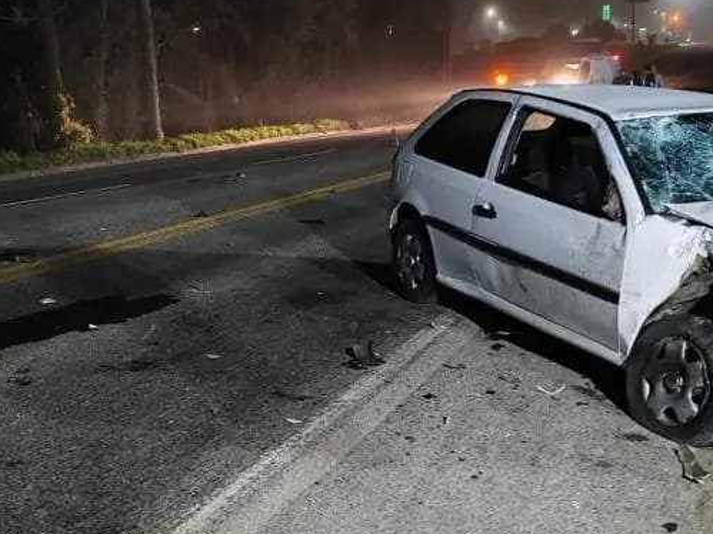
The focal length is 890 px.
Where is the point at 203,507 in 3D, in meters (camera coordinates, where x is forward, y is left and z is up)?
(3.66, 0.63, -0.99)

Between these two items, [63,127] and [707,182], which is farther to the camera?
[63,127]

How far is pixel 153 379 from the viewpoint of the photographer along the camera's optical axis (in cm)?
525

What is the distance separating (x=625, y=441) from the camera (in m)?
4.55

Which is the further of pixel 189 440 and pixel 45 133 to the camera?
pixel 45 133

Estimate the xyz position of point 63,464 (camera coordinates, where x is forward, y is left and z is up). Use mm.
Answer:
(4051, 1348, -910)

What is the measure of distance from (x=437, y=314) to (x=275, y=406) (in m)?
2.25

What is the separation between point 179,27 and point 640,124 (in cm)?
3626

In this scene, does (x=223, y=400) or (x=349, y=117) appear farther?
(x=349, y=117)

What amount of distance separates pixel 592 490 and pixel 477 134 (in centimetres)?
308

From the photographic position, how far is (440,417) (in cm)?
481

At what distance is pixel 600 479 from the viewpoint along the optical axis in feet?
13.6

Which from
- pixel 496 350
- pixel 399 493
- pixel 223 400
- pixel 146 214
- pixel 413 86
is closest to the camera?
pixel 399 493

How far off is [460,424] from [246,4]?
44.1 m

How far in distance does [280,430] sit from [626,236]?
208cm

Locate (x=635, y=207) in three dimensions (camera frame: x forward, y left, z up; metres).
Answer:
(4.82, -1.48, 0.32)

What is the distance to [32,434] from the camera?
4.38 metres

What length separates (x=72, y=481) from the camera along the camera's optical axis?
388 cm

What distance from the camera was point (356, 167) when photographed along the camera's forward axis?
17.3m

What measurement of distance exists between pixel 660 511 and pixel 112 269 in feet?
18.6

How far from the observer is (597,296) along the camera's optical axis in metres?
4.94

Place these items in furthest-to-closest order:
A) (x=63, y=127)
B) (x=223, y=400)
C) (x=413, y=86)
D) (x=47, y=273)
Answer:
(x=413, y=86) → (x=63, y=127) → (x=47, y=273) → (x=223, y=400)

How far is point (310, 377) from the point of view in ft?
17.5
